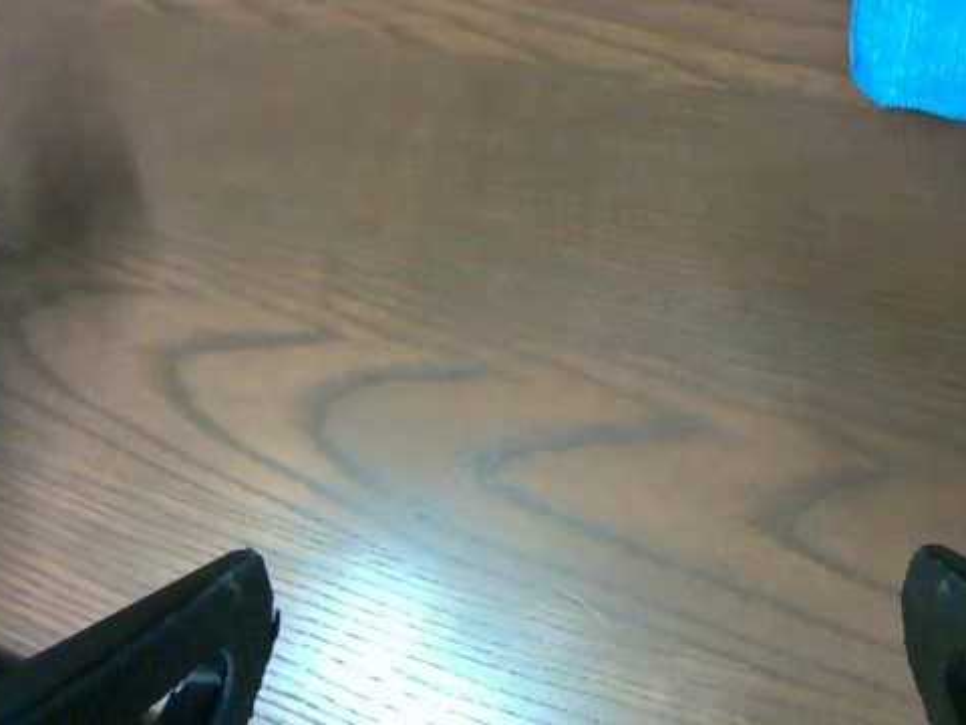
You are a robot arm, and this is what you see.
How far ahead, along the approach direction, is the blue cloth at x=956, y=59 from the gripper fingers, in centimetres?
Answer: 28.3 centimetres.
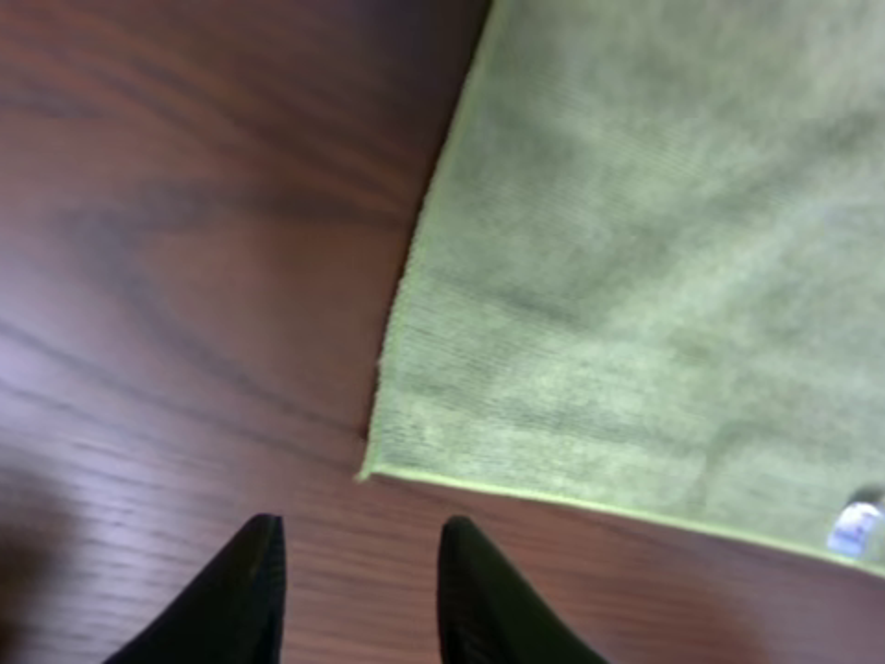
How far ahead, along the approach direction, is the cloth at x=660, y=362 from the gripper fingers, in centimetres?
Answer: 13.6 centimetres.
